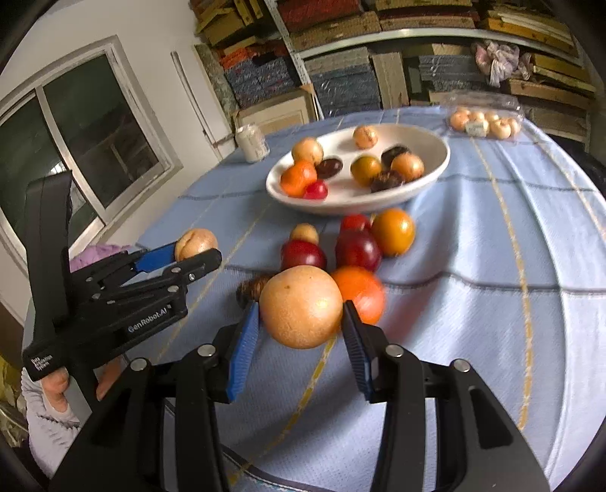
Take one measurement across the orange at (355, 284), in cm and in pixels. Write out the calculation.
Physical span ≈ 4.2 cm
Endpoints: (339, 267), (382, 313)
Apparent span = √((382 - 339)² + (313 - 267)²) = 63 px
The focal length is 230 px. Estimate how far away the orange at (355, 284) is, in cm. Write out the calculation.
Depth = focal length × physical span / apparent span = 230 × 4.2 / 63 = 15.3 cm
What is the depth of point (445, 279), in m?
0.145
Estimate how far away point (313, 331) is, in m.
0.105
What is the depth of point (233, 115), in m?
1.468
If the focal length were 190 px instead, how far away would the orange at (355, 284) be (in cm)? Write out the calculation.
Depth = focal length × physical span / apparent span = 190 × 4.2 / 63 = 12.7 cm
